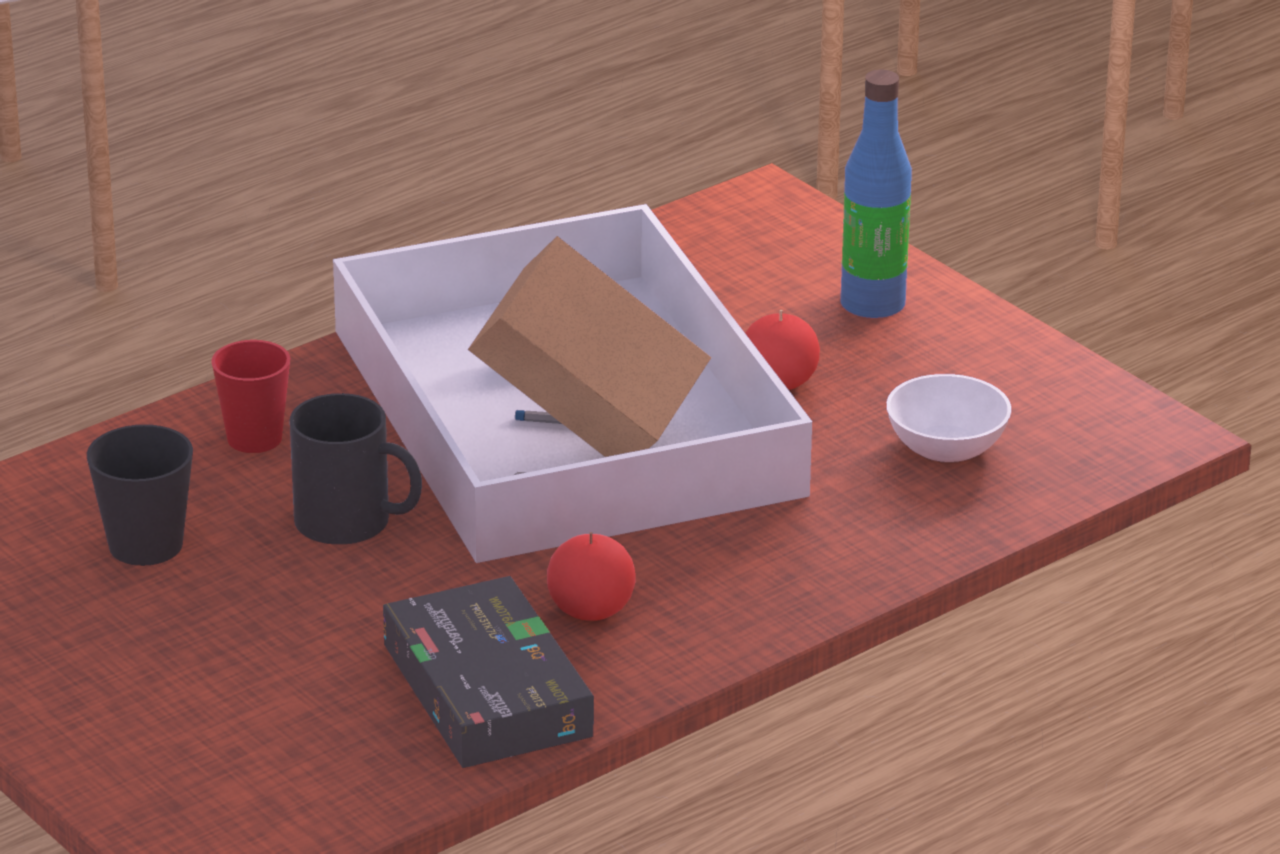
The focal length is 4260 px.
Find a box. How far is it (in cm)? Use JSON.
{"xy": [488, 671], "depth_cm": 334.4}
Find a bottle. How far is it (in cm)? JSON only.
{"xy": [876, 207], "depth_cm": 382.9}
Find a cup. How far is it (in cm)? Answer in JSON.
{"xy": [252, 393], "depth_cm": 364.6}
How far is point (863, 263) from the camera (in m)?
3.86
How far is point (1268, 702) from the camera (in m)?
4.68
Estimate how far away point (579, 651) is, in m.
3.44
